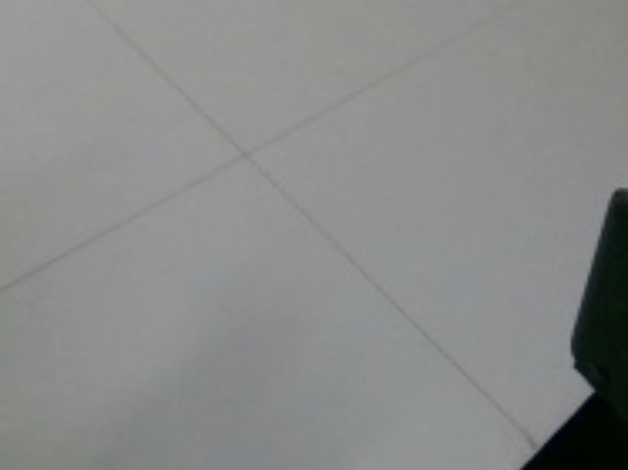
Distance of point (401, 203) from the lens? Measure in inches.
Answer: 8.7 inches
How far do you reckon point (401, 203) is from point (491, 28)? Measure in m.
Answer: 0.098 metres
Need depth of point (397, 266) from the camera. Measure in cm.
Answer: 20.7 centimetres
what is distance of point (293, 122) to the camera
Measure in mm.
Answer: 228 millimetres
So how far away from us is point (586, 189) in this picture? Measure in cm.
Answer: 24.8 centimetres
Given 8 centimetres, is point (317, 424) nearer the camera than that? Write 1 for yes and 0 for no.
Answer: 0
